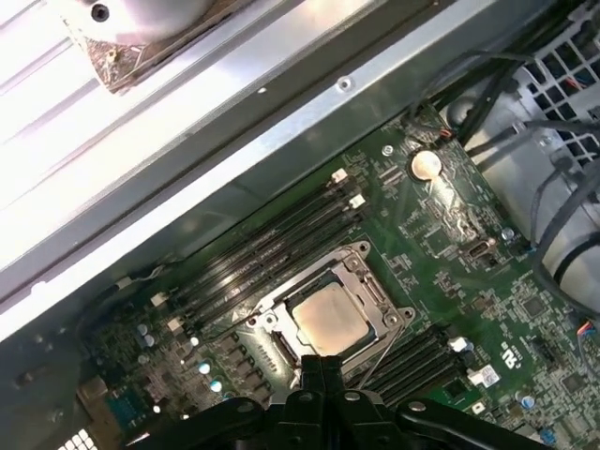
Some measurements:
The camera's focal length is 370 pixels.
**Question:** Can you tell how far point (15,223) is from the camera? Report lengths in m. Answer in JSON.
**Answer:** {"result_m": 0.297}

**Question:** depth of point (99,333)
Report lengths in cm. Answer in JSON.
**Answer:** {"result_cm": 26.8}

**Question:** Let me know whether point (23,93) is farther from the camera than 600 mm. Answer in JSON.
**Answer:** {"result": false}

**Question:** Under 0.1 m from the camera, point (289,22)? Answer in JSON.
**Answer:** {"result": false}

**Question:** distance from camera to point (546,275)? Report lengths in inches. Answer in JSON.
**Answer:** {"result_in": 9.7}

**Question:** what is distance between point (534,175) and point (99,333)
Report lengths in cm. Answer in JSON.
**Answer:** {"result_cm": 33.7}

